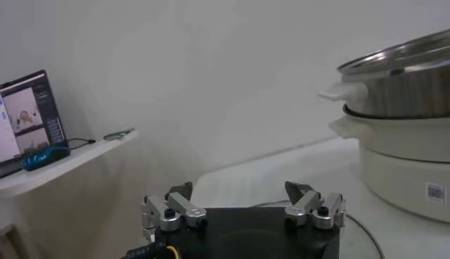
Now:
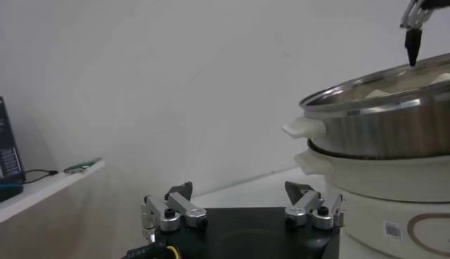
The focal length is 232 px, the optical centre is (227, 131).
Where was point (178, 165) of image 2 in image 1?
[206, 136]
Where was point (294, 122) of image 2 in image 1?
[332, 87]
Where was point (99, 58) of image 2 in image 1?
[131, 30]
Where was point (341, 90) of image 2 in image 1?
[383, 56]
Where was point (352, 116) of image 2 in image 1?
[396, 75]
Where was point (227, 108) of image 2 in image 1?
[256, 80]
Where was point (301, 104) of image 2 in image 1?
[339, 69]
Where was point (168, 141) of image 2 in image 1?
[197, 112]
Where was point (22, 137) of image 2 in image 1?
[63, 108]
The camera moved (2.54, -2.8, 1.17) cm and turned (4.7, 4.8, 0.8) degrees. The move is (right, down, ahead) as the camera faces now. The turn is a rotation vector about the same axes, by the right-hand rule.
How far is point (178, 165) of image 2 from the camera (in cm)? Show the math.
In image 1: (206, 136)
Lens distortion: small
With the camera's turn undone = (206, 136) rotated by (-4.7, -4.8, -0.8) degrees = (186, 156)
Shift in y = 156 - 165 = -9 px, too small to triangulate
Estimated depth ≈ 72.7 cm
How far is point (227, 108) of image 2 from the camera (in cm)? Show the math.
In image 1: (256, 80)
Lens distortion: small
With the camera's turn undone = (256, 80) rotated by (-4.7, -4.8, -0.8) degrees = (236, 100)
Shift in x = 236 - 227 = 9 px, too small to triangulate
Estimated depth ≈ 69.0 cm
